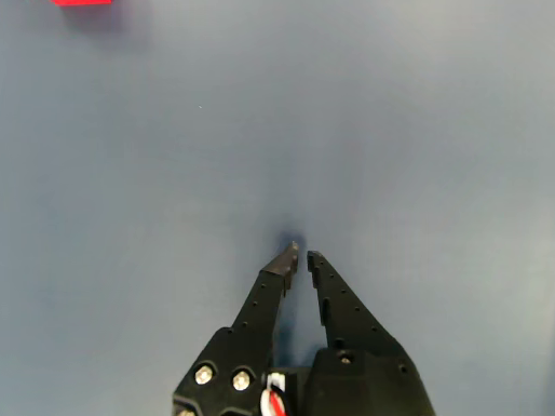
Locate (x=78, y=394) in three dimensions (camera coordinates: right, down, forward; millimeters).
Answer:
(-131, 123, 186)

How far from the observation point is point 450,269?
0.556 ft

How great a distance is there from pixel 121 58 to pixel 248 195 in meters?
0.11

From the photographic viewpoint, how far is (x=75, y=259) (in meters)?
0.17

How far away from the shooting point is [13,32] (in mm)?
153

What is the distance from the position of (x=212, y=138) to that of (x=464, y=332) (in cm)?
20.6

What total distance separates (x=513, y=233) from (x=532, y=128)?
0.07 meters

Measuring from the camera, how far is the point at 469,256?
168 mm

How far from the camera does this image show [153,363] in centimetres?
18.2

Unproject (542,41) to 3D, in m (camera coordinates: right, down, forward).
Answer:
(0.164, -0.103, 0.150)

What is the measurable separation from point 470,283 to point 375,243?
6.9 centimetres

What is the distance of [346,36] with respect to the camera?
0.497 feet

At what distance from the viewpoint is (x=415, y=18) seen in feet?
0.49

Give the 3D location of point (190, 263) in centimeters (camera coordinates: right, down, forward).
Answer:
(-5.4, 3.4, 17.2)

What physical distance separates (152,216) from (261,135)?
3.29 inches

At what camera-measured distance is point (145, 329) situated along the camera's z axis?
0.18 metres

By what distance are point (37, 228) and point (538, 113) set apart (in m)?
0.32

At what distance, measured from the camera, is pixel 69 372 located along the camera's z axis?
184 mm
